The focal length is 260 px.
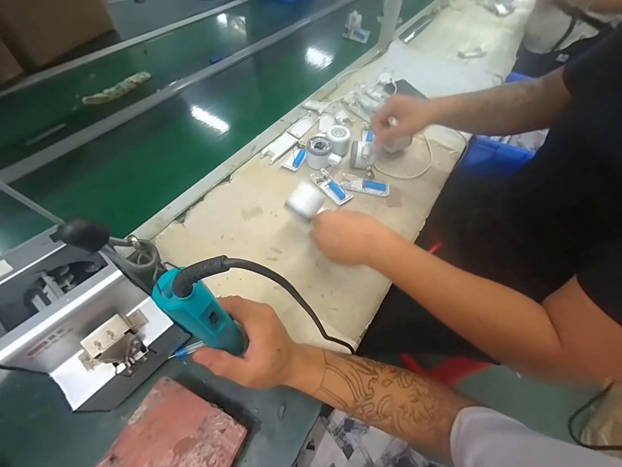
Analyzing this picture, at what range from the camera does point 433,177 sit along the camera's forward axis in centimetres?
62.0

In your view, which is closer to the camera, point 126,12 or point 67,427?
point 67,427

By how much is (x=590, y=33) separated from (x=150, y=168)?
1860 mm

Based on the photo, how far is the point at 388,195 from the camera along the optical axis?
1.897ft

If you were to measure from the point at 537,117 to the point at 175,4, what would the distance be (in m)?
1.498

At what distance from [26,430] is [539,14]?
75.91 inches

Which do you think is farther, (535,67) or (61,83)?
(535,67)

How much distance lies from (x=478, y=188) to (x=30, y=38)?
132.1 cm

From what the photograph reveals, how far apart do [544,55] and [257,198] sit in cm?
140.1

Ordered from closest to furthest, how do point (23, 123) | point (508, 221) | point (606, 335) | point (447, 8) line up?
point (606, 335), point (508, 221), point (23, 123), point (447, 8)

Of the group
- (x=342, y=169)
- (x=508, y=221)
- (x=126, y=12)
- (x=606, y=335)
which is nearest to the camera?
(x=606, y=335)

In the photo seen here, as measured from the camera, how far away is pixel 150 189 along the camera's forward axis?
41.62 inches

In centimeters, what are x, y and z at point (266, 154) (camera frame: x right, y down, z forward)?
(-10.5, -18.8, 62.3)

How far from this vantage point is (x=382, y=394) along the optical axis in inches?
13.31

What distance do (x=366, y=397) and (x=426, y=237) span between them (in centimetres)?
50.1

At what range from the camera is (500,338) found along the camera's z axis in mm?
287

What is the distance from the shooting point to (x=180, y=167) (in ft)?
3.716

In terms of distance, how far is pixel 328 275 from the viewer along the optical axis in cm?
46.1

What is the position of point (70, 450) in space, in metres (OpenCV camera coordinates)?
(-0.287, 0.258, 0.314)

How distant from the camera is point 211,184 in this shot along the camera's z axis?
57.6 centimetres

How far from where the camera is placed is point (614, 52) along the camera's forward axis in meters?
0.365

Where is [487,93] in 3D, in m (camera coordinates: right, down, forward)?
(0.338, -0.267, 0.502)
